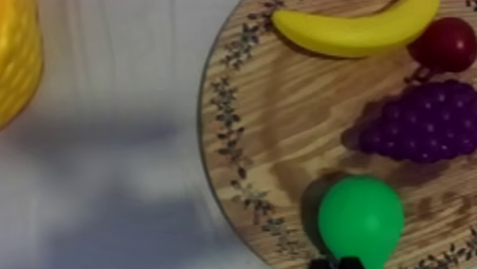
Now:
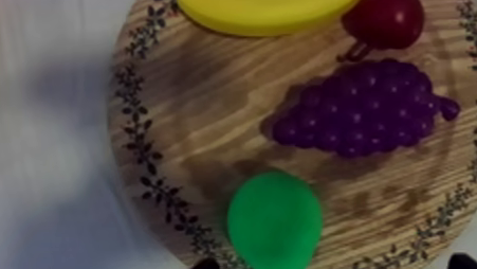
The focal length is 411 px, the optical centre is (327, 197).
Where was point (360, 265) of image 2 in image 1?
[425, 262]
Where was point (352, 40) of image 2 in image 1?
[416, 65]
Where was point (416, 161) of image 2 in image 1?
[468, 170]
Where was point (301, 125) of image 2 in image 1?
[385, 133]
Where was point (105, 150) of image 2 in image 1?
[194, 155]
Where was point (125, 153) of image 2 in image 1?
[217, 157]
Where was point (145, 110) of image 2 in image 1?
[238, 118]
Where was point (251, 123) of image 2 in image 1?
[333, 134]
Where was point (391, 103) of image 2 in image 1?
[459, 115]
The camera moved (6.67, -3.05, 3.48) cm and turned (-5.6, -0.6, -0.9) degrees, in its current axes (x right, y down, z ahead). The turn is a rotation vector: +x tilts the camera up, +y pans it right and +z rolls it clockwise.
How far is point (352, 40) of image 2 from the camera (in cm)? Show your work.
Same point in image 1: (416, 65)
Lens distortion: too large to triangulate
Depth ≈ 30.6 cm
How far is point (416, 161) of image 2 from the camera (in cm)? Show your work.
Same point in image 1: (468, 170)
Lens distortion: too large to triangulate
Depth ≈ 33.9 cm
